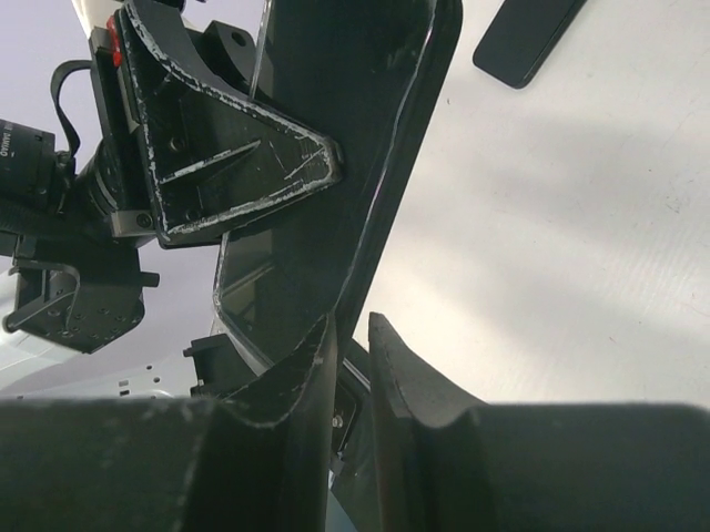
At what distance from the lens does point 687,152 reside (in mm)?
270

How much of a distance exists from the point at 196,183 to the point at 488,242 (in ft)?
0.88

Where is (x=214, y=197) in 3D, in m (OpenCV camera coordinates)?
(-0.057, -0.030, 0.172)

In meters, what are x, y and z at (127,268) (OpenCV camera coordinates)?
(-0.145, -0.002, 0.272)

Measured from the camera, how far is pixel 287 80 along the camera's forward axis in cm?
14.8

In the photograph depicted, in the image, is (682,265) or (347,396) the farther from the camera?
(347,396)

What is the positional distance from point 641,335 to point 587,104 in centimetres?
17.2

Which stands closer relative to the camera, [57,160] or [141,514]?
[141,514]

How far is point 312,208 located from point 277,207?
0.65 inches

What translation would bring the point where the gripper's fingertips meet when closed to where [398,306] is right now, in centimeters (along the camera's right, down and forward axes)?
(4.5, 1.8, 29.9)

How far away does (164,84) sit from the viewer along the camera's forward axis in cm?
17.4

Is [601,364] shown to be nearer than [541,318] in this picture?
Yes

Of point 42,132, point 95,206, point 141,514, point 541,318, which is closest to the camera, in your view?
point 141,514

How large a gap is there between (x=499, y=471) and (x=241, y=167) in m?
0.15

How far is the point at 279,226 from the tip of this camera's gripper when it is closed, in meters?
0.05

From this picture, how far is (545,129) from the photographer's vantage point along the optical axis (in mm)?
344

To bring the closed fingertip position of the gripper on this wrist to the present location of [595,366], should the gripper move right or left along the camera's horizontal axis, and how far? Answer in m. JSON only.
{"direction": "right", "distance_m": 0.168}

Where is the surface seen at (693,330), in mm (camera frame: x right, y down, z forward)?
(204, 36, 259)

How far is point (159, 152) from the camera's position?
17.0 centimetres

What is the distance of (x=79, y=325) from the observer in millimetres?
280

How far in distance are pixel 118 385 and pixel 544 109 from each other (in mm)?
453

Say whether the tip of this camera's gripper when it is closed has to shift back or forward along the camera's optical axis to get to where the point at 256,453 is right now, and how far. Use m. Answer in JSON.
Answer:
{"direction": "back", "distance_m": 0.102}

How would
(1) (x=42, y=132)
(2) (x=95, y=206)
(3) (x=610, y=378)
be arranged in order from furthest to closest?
(3) (x=610, y=378) > (2) (x=95, y=206) > (1) (x=42, y=132)

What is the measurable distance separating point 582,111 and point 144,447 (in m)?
0.37

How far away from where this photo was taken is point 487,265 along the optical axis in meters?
0.37

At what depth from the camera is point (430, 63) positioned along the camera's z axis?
0.379 feet

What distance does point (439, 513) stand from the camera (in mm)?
50
